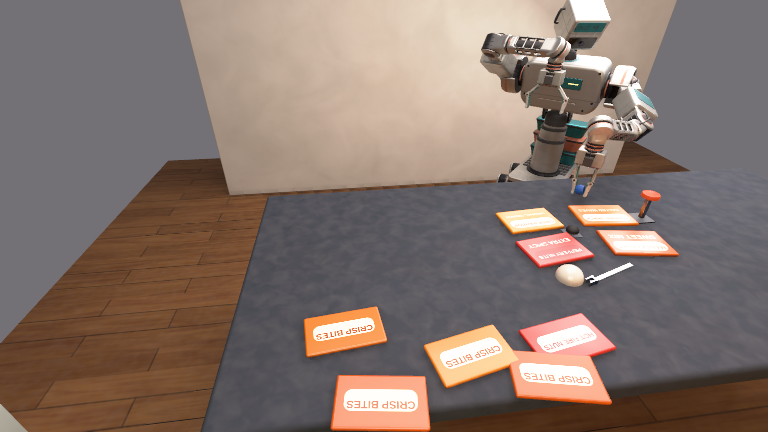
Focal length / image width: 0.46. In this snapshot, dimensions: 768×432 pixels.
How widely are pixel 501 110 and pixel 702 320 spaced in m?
2.388

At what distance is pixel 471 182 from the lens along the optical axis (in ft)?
11.052

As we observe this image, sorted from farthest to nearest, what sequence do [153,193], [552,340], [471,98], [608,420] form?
[153,193] > [471,98] > [608,420] > [552,340]

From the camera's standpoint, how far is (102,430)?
148.2cm

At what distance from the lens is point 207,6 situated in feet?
7.890

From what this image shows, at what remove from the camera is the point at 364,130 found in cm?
299.1

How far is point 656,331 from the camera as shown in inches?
37.01

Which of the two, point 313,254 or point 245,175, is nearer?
point 313,254

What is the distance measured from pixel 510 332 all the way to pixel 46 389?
2025 mm

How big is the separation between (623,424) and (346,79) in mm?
2611

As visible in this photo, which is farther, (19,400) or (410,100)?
(410,100)

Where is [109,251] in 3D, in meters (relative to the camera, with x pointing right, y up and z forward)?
(-1.874, -0.242, 2.481)

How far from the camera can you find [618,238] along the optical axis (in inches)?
49.75

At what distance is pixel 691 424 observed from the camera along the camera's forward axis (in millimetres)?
1507

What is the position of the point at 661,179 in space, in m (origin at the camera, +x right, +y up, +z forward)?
(1.286, 0.169, 1.684)

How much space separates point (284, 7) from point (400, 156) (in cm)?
139.7

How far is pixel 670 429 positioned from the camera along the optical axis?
1490 mm

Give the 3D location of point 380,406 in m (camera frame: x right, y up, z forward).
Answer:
(-0.007, -0.398, 0.759)

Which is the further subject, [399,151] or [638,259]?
[399,151]

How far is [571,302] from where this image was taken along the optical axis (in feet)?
3.366

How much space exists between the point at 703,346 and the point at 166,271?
258.9 cm

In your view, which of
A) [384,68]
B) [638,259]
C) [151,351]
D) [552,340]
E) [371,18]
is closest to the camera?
[552,340]

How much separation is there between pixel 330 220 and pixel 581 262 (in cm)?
87.7
